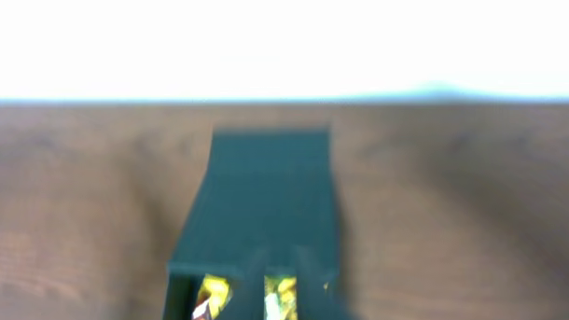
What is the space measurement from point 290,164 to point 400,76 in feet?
0.743

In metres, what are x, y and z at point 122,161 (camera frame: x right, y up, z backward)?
(-0.288, -0.003, -0.530)

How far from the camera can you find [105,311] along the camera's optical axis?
42.5 cm

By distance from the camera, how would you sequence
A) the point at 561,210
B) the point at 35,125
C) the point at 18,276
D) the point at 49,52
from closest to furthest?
the point at 561,210
the point at 18,276
the point at 49,52
the point at 35,125

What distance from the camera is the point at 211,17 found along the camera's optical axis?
1.388 feet

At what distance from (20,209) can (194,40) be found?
42.3cm

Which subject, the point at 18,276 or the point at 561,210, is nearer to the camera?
the point at 561,210

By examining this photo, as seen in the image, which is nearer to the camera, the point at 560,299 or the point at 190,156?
the point at 560,299

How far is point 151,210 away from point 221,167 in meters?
0.131

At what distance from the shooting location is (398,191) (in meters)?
0.454

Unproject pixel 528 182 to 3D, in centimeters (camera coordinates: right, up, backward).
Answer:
(34.9, -3.2, -43.8)

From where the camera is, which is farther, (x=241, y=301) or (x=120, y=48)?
(x=120, y=48)

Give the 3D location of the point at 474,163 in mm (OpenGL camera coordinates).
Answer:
(286, -5, -459)

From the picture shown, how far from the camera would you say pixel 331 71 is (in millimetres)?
492

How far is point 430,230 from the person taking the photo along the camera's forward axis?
1.395ft

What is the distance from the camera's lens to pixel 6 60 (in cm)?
53.5

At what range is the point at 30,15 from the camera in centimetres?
44.2

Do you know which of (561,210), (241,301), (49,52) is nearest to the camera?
(241,301)

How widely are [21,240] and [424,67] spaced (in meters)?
0.705

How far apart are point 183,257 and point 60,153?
0.373 m

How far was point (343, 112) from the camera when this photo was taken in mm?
524

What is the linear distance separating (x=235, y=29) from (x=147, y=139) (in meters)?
0.259

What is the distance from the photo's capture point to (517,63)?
0.442 m
